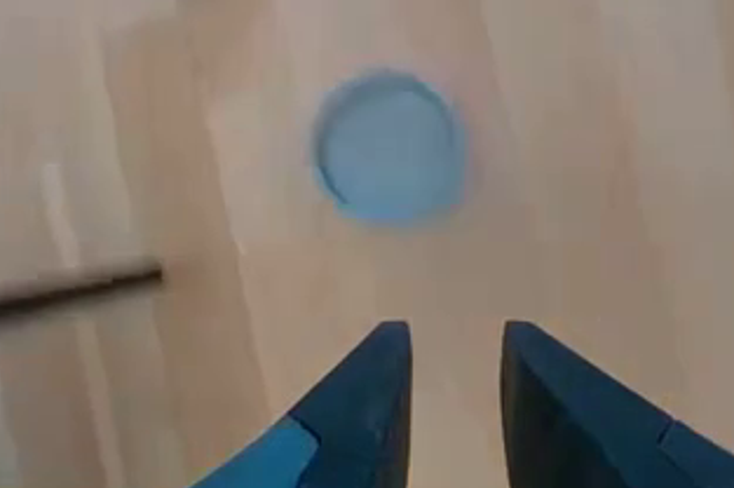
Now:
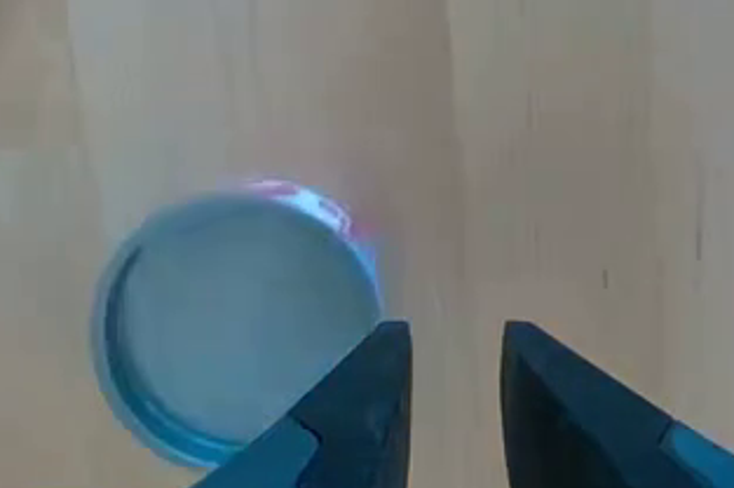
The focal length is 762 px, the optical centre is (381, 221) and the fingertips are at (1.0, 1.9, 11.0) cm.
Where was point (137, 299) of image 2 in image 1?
[333, 144]
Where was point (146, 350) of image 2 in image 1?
[340, 171]
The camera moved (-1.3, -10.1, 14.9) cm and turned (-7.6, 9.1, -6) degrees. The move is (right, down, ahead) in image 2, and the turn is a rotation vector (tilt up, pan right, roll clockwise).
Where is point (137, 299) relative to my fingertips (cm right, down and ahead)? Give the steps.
Same point in image 1: (333, 144)
Lens distortion: small
With the camera's turn undone = (333, 144) rotated by (7.6, -9.1, 6) degrees = (221, 26)
Parallax in y = 26 - 299 = -273 px
Pixels from centre = 26 - 221 = -195 px
Depth = (focal length * move down - pixels from centre * move ahead) / parallax = (762 * (-10.1) - (-195) * 14.9) / (-273) = (-7696.2 - (-2905.5)) / (-273) = -4790.7 / (-273) = 17.5 cm
Right of the camera = (x - centre x) * depth / focal length = (137 - 381) * 17.5 / 762 = -5.6 cm
Down from the camera = (y - centre y) * depth / focal length = (299 - 221) * 17.5 / 762 = 1.8 cm
From the fingertips = (right, down, depth) - fingertips = (-5.6, 1.8, 17.5) - (1.0, 1.9, 11.0) = (-6.6, -0.1, 6.5) cm
Between the fingers? no
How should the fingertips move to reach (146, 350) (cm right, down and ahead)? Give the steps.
Same point in image 1: (340, 171)
Lens distortion: small
With the camera's turn undone = (340, 171) rotated by (7.6, -9.1, 6) degrees = (226, 55)
Parallax in y = 55 - 350 = -295 px
Pixels from centre = 55 - 221 = -166 px
Depth = (focal length * move down - pixels from centre * move ahead) / parallax = (762 * (-10.1) - (-166) * 14.9) / (-295) = (-7696.2 - (-2473.4)) / (-295) = -5222.8 / (-295) = 17.7 cm
Right of the camera = (x - centre x) * depth / focal length = (146 - 381) * 17.7 / 762 = -5.5 cm
Down from the camera = (y - centre y) * depth / focal length = (350 - 221) * 17.7 / 762 = 3.0 cm
From the fingertips = (right, down, depth) - fingertips = (-5.5, 3.0, 17.7) - (1.0, 1.9, 11.0) = (-6.5, 1.1, 6.7) cm
Between the fingers? no
